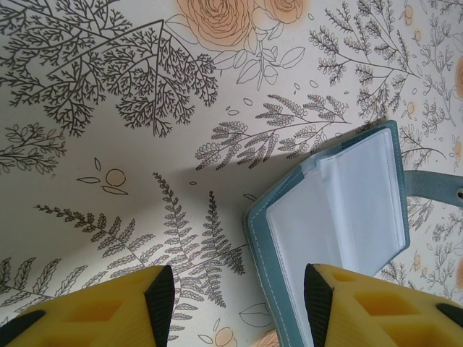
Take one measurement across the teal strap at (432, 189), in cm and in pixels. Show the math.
Actual span ≈ 1.9 cm
Edge pixels: (431, 199), (435, 173)
Span in pixels = √((435 − 431)² + (199 − 173)²) = 26 px
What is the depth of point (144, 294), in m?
0.069
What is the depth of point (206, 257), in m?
0.137
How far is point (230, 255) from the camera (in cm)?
14.4
